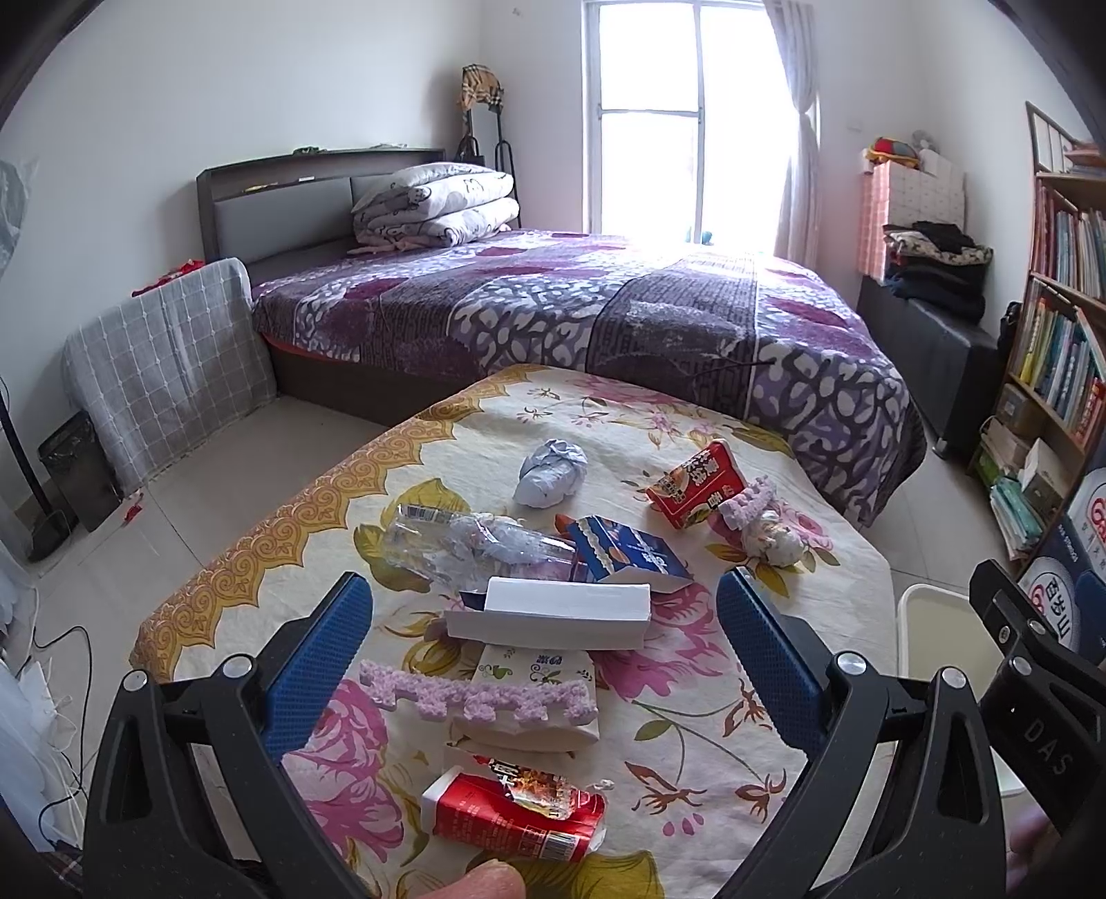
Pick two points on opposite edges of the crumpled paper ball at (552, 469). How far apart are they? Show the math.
True size ≈ 7.2 cm
Edges: (543, 509), (560, 438)
Size in pixels = √((560 − 543)² + (509 − 438)²) = 73 px
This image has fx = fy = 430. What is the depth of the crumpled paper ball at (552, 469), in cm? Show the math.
Depth = focal length × true size ÷ size in pixels = 430 × 7.2 ÷ 73 = 42.4 cm
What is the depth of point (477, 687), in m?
0.21
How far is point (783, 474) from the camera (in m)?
0.45
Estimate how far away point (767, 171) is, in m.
1.82
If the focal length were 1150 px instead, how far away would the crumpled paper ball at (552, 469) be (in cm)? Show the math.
Depth = focal length × true size ÷ size in pixels = 1150 × 7.2 ÷ 73 = 113.4 cm
